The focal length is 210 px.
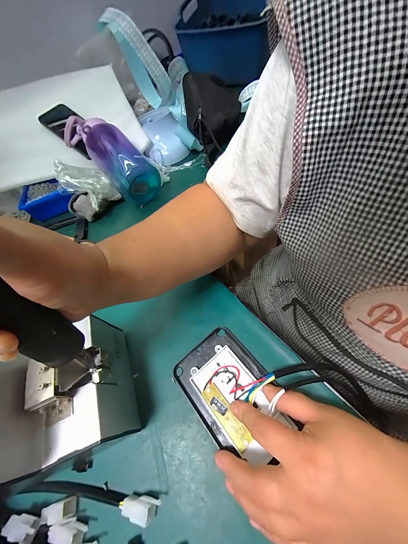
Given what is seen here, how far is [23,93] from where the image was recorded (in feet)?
1.725

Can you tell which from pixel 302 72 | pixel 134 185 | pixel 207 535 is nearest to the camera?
pixel 302 72

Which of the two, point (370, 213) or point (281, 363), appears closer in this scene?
point (370, 213)

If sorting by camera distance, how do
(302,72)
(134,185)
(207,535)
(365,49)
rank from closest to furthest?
1. (365,49)
2. (302,72)
3. (207,535)
4. (134,185)

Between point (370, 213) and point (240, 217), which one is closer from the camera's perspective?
point (370, 213)

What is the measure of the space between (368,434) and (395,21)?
0.278m

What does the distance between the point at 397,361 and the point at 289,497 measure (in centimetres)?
15.7

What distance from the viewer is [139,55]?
57.7 cm

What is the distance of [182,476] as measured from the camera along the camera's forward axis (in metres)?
0.210

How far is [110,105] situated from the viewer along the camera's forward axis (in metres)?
0.605

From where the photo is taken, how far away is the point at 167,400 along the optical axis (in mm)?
249

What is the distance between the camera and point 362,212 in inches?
6.70

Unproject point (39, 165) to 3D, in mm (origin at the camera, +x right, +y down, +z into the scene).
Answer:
(-393, -256, 494)

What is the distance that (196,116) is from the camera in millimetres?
464

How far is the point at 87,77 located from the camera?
0.546 meters

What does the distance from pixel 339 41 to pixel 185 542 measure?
41.7 cm

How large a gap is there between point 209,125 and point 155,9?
455 millimetres

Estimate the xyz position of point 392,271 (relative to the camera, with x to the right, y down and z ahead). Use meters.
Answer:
(0.159, 0.000, 0.174)

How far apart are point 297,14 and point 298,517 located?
357 mm

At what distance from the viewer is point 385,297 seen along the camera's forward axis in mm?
184

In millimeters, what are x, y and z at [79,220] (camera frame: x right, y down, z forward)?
(-277, -115, 459)

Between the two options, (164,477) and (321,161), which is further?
(164,477)

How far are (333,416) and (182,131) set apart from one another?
555 mm
